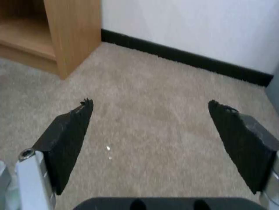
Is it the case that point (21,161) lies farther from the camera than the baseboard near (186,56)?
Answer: no
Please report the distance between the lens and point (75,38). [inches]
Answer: approximately 21.6 in
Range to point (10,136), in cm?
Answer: approximately 35.7 cm
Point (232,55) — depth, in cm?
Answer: approximately 64.9 cm
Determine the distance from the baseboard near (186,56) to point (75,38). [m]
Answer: approximately 0.502 m
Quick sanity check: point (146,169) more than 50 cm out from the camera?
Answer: no
